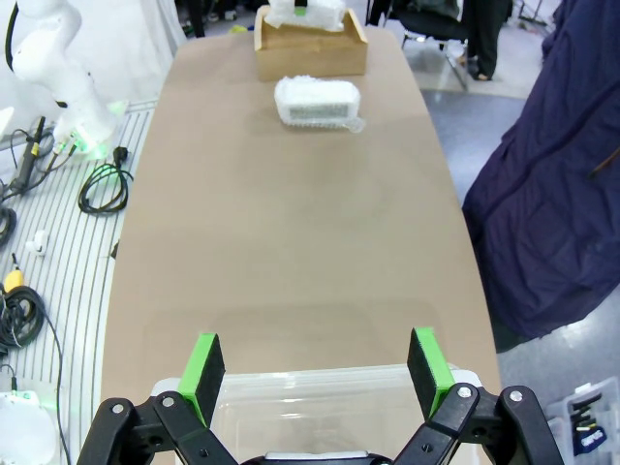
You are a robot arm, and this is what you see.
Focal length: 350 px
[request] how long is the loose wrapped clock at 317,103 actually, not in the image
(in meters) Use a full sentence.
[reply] The overall length of the loose wrapped clock at 317,103 works out to 0.155 m.
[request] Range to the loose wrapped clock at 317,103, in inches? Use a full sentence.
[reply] From the lens, the loose wrapped clock at 317,103 is about 23.7 in away.
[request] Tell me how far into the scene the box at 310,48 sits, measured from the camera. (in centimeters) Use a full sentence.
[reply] Relative to the camera, the box at 310,48 sits at a depth of 67.4 cm.
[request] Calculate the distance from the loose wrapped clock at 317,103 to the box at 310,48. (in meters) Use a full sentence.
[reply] The straight-line distance between the loose wrapped clock at 317,103 and the box at 310,48 is 0.176 m.
